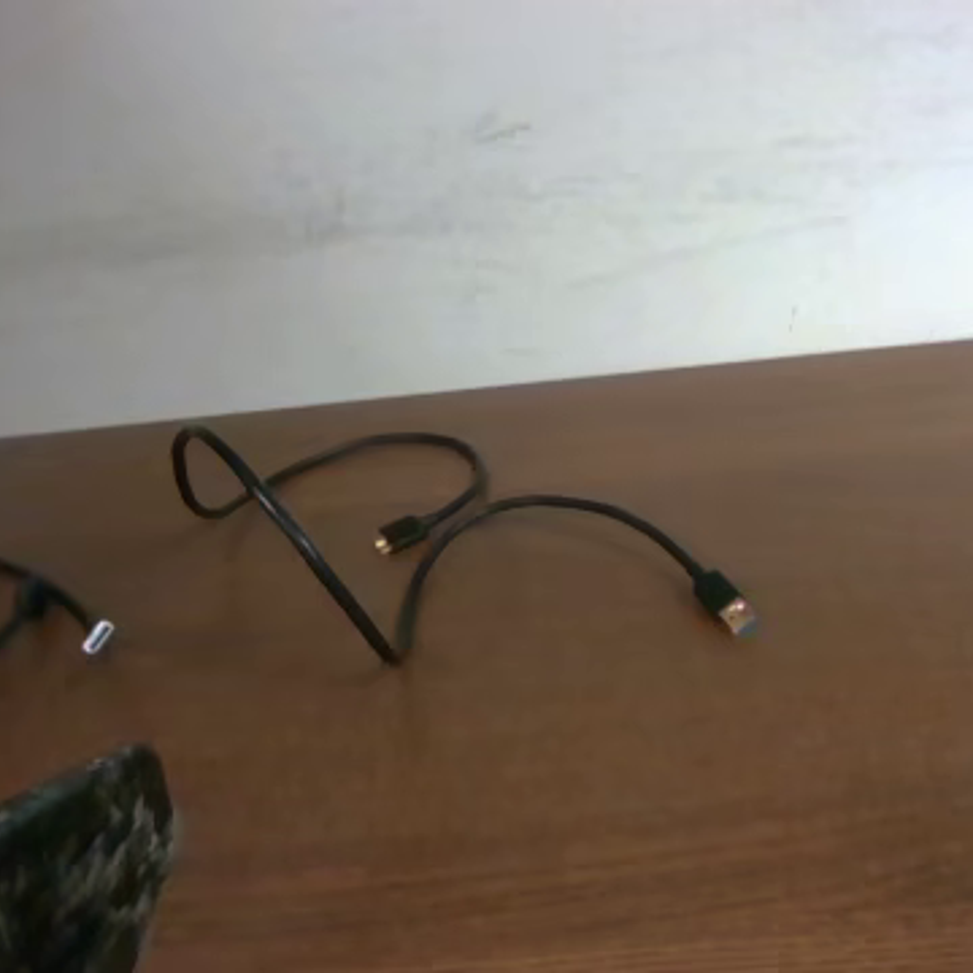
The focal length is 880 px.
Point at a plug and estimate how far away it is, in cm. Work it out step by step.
Pixel: (717, 593)
Opposite edges: (699, 576), (750, 627)
Apparent size = √((750 - 699)² + (627 - 576)²) = 72 px
Actual size ≈ 3.3 cm
Depth = focal length · actual size / apparent size = 880 · 3.3 / 72 = 40.3 cm
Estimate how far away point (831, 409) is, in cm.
55.0
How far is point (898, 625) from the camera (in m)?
0.371
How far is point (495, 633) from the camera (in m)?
0.391
